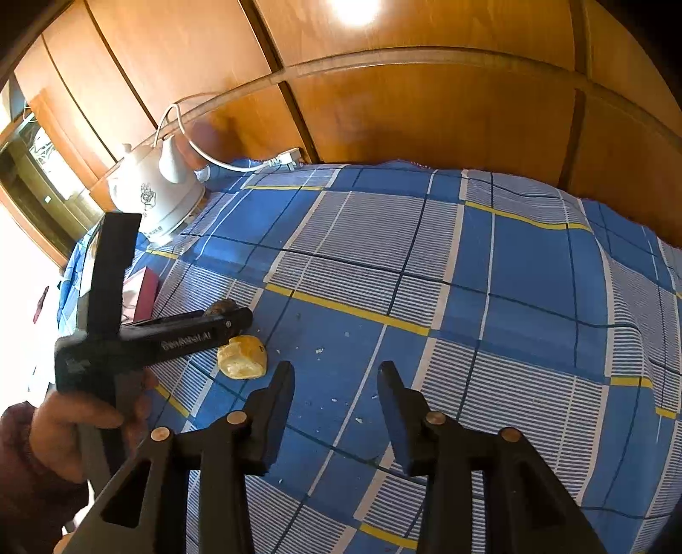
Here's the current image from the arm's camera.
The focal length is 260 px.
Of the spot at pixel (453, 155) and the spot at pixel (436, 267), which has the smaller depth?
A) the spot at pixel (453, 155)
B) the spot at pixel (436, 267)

B) the spot at pixel (436, 267)

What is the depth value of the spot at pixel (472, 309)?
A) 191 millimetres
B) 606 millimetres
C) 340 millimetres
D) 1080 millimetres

A) 191 millimetres

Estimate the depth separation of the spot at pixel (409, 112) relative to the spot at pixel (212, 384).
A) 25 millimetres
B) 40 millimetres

B) 40 millimetres

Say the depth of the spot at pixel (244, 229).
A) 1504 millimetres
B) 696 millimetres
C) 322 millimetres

C) 322 millimetres

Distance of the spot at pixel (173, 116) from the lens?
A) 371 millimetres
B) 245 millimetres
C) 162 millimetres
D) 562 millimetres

A) 371 millimetres

